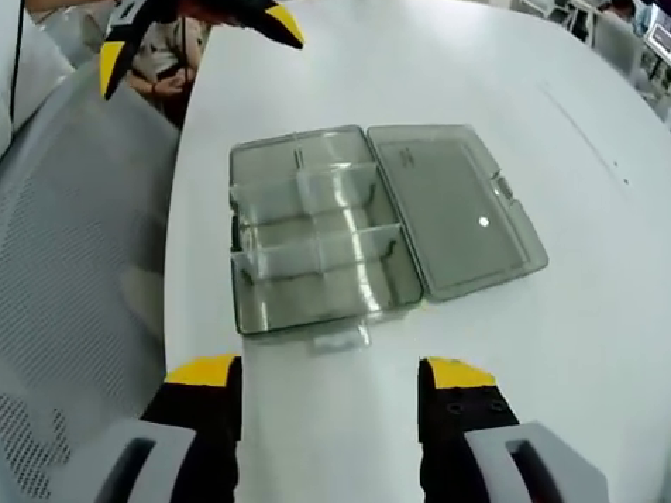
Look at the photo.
Is the camera more than 0.1 m away from the box located at (x=315, y=250)?
(A) No
(B) Yes

B

Which sits further from the lens, pixel (x=244, y=154) or pixel (x=440, y=283)?
(A) pixel (x=440, y=283)
(B) pixel (x=244, y=154)

B

What depth does the camera see pixel (x=463, y=114) at?
(A) 0.210 m
(B) 0.139 m
(C) 0.317 m

C

I want to know how far pixel (x=286, y=352) is from the camera.
(A) 0.202 m
(B) 0.092 m

A

Which is nearer in depth, pixel (x=571, y=144) or pixel (x=577, y=220)?
(A) pixel (x=577, y=220)
(B) pixel (x=571, y=144)

A

What depth would a depth sensor at the camera report for pixel (x=357, y=396)?
(A) 0.188 m
(B) 0.386 m
(C) 0.091 m

A

